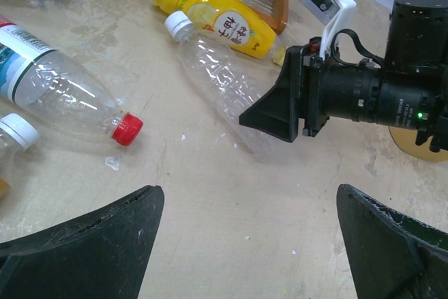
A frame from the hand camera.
Distance from the claw tips to the bottle located at (19,67) is estimated at 239mm.
